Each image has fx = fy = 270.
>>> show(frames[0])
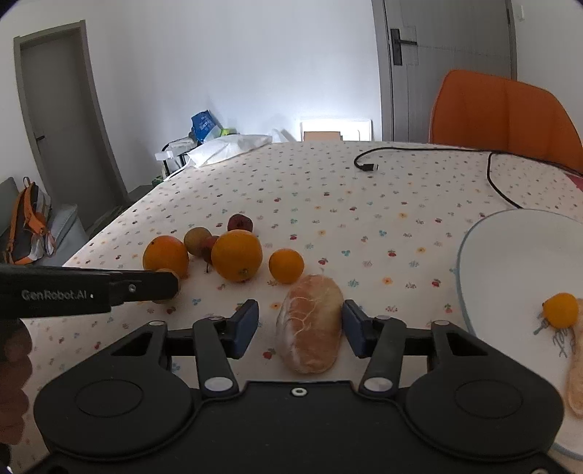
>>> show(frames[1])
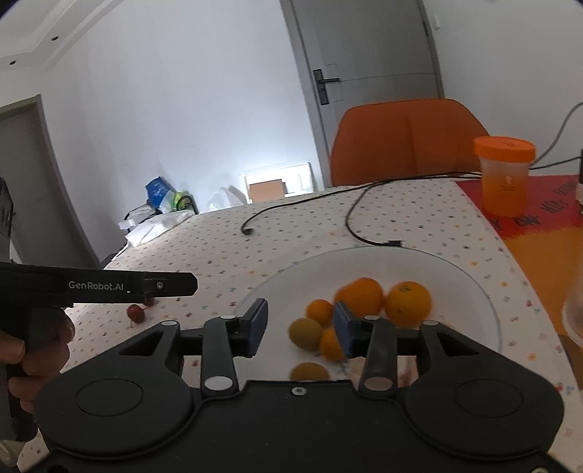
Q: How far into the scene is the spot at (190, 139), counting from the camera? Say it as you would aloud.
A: one hundred seventy-five centimetres
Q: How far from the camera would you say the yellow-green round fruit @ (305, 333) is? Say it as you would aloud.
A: twenty centimetres
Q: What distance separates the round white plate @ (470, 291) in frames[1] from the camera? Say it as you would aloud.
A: eighteen centimetres
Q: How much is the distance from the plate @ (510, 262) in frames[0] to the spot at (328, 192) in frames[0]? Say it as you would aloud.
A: twenty-one centimetres
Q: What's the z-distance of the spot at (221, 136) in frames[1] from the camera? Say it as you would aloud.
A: one hundred seventy-one centimetres
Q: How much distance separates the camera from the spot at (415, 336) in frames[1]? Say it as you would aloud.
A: eight centimetres
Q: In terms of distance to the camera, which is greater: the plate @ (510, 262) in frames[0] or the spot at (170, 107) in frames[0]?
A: the spot at (170, 107) in frames[0]
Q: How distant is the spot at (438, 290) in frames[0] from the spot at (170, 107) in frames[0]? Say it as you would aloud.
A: two hundred thirty-one centimetres
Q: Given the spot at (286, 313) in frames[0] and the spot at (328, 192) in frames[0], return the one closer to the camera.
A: the spot at (286, 313) in frames[0]
